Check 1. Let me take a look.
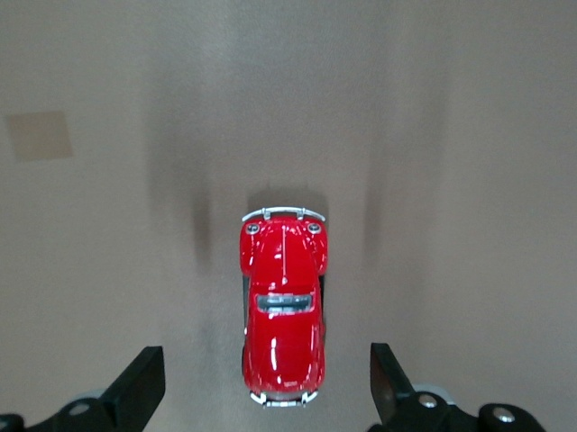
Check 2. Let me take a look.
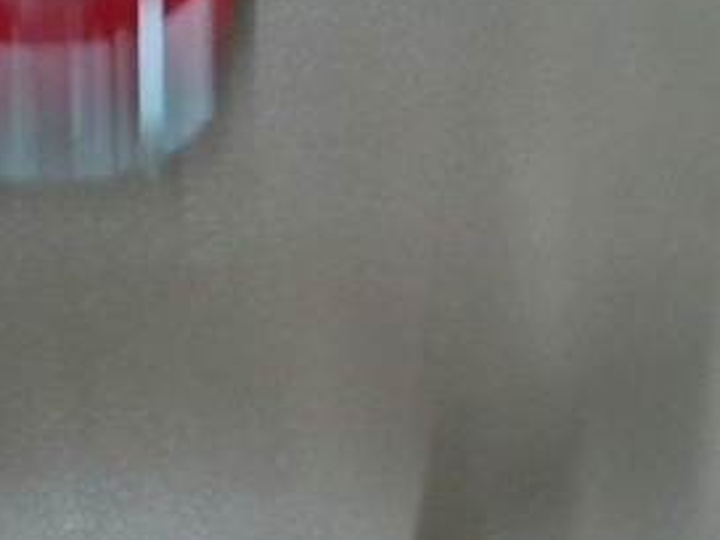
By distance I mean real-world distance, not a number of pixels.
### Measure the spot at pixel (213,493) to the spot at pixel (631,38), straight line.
The distance from the spot at pixel (213,493) to the spot at pixel (631,38) is 82 millimetres.

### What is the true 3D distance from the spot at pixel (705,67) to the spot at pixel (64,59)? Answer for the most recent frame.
The real-world distance between the spot at pixel (705,67) and the spot at pixel (64,59) is approximately 83 millimetres.

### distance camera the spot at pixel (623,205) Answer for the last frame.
Along the camera's viewing axis, the spot at pixel (623,205) is 145 millimetres out.

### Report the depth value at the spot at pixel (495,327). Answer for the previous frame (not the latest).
The camera sees the spot at pixel (495,327) at a depth of 207 millimetres.

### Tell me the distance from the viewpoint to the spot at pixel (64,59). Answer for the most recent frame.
The estimated depth of the spot at pixel (64,59) from the camera is 126 millimetres.

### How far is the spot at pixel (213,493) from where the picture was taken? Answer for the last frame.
The camera is separated from the spot at pixel (213,493) by 141 millimetres.

